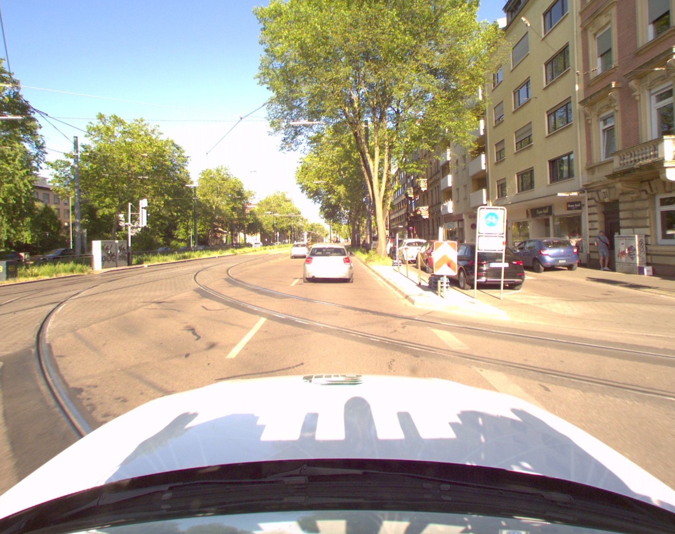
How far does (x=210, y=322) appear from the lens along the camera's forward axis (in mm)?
6807

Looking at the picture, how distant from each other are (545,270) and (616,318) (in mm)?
10931

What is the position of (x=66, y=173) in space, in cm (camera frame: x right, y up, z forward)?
(-2844, 970, 3691)

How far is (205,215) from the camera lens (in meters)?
66.6

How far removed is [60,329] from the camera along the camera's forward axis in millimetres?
6251

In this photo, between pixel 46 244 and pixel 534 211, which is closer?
pixel 534 211

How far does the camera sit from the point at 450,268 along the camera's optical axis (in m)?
8.69

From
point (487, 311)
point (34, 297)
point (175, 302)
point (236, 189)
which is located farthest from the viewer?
point (236, 189)

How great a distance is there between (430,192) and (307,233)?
1389 inches

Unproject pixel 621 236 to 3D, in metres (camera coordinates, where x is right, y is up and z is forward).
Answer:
(11.47, 1.27, 15.17)

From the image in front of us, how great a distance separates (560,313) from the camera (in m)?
7.45

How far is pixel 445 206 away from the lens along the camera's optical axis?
40.1 metres

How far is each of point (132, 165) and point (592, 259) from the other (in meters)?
42.2

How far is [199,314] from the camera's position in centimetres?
749

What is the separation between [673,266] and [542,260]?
14.0 feet

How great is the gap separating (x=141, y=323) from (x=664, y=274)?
55.5 feet

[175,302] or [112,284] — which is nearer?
[175,302]

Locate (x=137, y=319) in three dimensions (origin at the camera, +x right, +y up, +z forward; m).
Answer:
(-3.85, -0.99, 7.06)

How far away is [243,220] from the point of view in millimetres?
78340

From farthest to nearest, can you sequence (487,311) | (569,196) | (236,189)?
(236,189) > (569,196) > (487,311)

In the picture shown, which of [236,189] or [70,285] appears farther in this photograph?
[236,189]

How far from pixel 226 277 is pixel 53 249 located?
5347 cm

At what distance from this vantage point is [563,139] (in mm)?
19082
